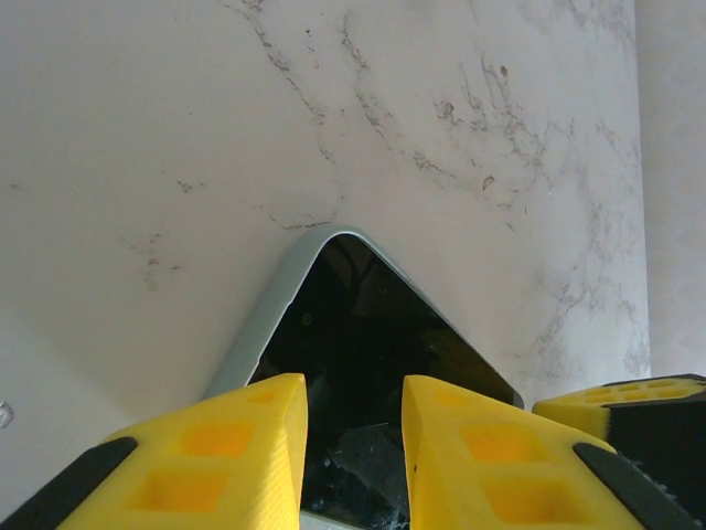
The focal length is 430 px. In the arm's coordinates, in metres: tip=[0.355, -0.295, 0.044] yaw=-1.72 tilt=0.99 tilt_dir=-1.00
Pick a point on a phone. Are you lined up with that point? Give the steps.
Phone: pixel (356, 328)
Where the gripper would land, going straight down: (267, 377)
Error right in the image ≈ 0.021 m
Error up in the image ≈ 0.013 m
Image right, in the arm's axes = (cos(yaw), sin(yaw)) = (cos(-1.72), sin(-1.72)) = (-0.149, -0.989)
Image up, in the arm's axes = (-sin(yaw), cos(yaw)) = (0.989, -0.149)
Move = error right × image right + error up × image up = 0.021 × (-0.149, -0.989) + 0.013 × (0.989, -0.149) = (0.010, -0.023) m
Goal = tip + move = (0.355, -0.295) + (0.010, -0.023) = (0.365, -0.318) m
Length of the move = √(0.010² + (-0.023)²) = 0.025 m
Lined up (within 0.02 m)? 0.025 ≥ 0.02, so no
